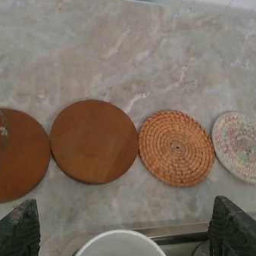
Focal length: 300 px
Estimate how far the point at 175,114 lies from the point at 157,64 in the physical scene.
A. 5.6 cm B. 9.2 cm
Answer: B
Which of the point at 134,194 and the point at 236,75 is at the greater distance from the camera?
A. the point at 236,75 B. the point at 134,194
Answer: A
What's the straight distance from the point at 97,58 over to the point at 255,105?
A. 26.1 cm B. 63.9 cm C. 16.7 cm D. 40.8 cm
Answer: A
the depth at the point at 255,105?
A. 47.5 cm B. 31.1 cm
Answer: A
